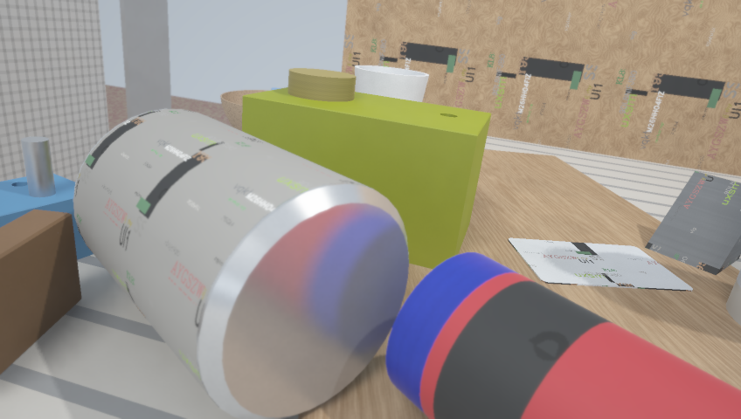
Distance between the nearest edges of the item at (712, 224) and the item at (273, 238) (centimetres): 21.8 centimeters
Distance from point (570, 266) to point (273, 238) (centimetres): 20.6 centimeters
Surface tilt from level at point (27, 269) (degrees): 90°
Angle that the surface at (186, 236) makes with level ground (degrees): 57°
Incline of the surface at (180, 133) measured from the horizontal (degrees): 17°
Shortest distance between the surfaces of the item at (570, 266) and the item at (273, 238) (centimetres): 11.4 centimeters
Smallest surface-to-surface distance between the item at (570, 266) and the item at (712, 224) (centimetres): 0.7 centimeters
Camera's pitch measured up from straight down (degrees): 69°
